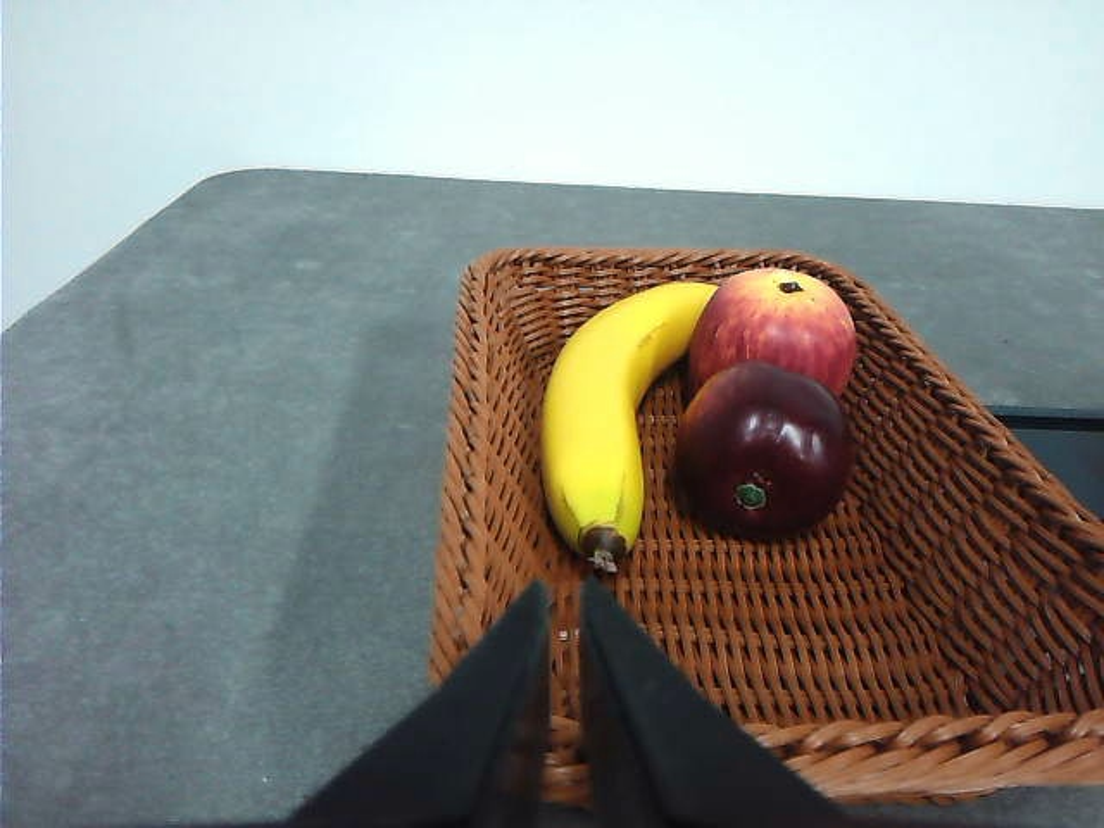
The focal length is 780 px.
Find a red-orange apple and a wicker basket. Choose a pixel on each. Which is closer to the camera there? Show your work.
Red-orange apple: pixel (775, 323), depth ≈ 31.8 cm
Wicker basket: pixel (501, 518), depth ≈ 24.3 cm
Comparison: 24.3 < 31.8
Answer: wicker basket
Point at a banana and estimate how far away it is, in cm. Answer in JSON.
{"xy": [595, 416], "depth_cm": 29.3}
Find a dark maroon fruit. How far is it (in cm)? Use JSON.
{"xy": [765, 445], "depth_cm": 27.2}
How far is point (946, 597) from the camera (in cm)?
26.4
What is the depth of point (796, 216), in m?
0.667
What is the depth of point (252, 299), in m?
0.477
